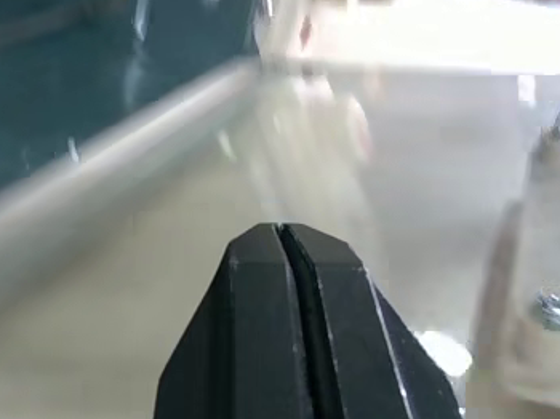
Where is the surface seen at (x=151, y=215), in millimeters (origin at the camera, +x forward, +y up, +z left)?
(272, -2, 56)

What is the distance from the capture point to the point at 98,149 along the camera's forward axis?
23.0cm

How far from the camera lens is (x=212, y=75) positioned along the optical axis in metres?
0.33

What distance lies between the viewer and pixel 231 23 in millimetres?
354

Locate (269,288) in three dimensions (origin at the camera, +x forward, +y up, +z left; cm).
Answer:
(7.3, -0.9, 0.1)

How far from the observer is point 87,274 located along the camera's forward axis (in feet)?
0.78

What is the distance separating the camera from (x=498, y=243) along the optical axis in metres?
0.29

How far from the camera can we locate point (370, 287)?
75mm

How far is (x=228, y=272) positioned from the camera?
76mm

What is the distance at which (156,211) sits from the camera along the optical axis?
27.5 centimetres

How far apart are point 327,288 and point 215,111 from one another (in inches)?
9.75

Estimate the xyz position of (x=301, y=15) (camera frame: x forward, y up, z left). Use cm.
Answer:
(35.5, 10.9, -1.2)

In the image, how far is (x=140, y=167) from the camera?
242 millimetres
